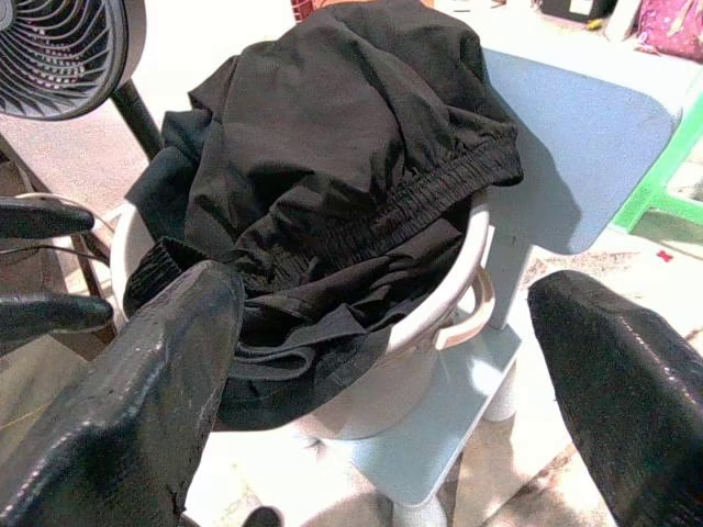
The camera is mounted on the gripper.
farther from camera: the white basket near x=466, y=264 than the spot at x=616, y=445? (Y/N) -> Y
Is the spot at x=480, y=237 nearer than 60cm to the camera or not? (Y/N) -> Y
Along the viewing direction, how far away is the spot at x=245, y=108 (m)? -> 0.372m
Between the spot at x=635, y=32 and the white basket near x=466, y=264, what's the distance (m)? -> 1.508m
